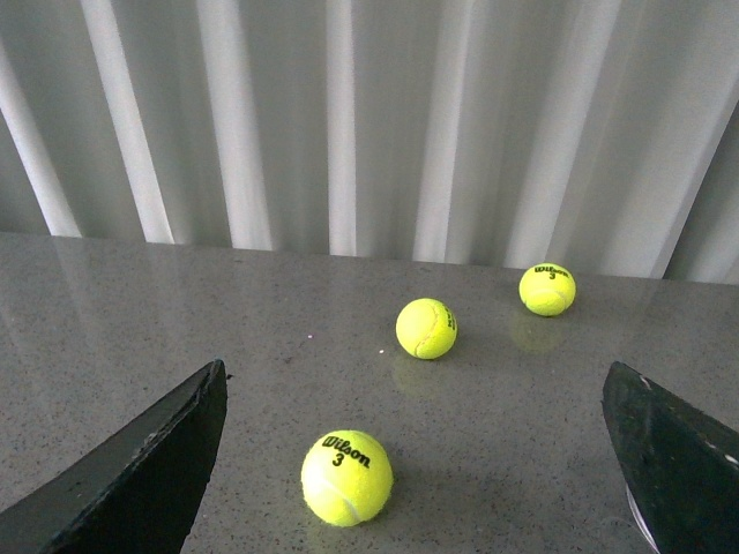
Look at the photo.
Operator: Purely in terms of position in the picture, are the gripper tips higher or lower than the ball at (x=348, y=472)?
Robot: higher
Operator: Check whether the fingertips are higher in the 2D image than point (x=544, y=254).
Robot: no
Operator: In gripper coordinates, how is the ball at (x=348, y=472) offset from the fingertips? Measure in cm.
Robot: 2.3 cm left; 20.9 cm down; 13.7 cm forward
